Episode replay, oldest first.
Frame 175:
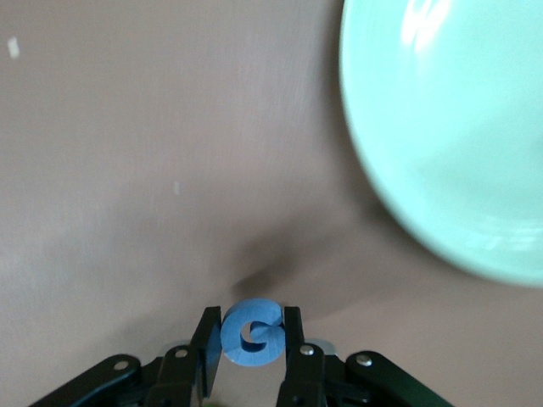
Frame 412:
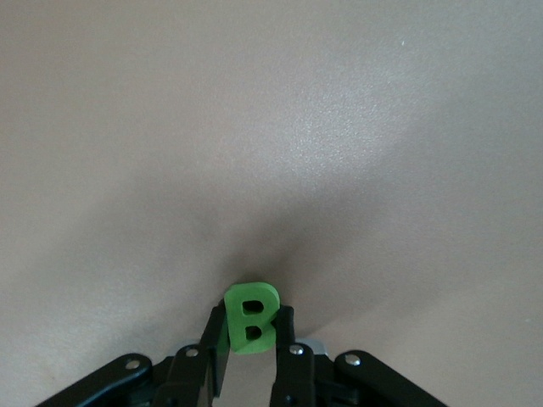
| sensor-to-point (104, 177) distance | 15.5 centimeters |
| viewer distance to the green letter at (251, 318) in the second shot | 14.8 centimeters |
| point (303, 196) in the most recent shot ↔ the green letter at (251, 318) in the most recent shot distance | 6.0 centimeters |
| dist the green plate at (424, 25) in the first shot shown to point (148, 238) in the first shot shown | 16.6 centimeters |
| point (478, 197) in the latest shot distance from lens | 15.2 centimeters |
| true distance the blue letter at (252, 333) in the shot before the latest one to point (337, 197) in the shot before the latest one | 7.5 centimeters |
